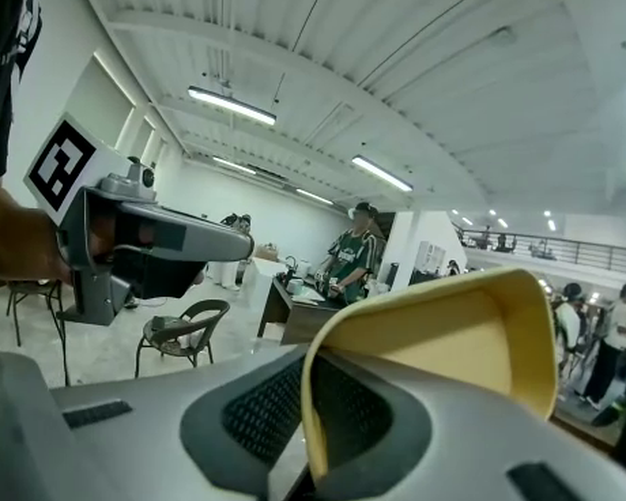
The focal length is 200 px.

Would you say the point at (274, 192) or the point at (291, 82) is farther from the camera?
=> The point at (274, 192).
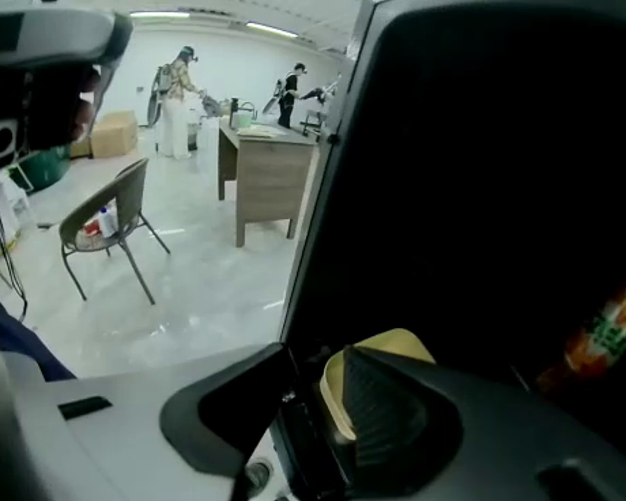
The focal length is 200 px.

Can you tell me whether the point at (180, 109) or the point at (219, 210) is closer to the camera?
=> The point at (219, 210) is nearer the lens.
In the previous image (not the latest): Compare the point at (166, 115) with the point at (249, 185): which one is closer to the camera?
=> The point at (166, 115) is closer to the camera.
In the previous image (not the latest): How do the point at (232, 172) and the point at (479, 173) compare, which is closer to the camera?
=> The point at (479, 173), I think.
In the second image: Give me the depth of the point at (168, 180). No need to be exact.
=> I'd estimate 2.0 m.
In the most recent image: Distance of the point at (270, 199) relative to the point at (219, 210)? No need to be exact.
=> Around 0.7 m.
